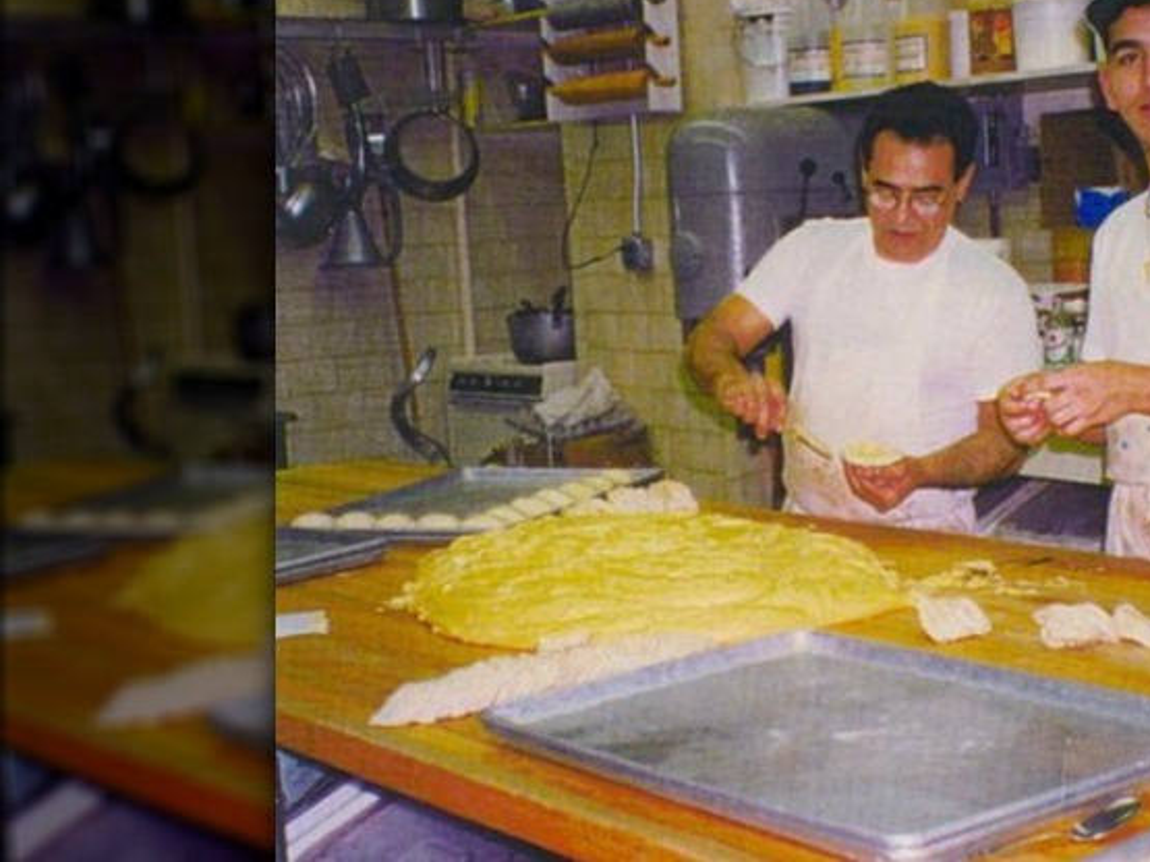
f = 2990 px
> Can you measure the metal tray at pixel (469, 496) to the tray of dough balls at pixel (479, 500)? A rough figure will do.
2 cm
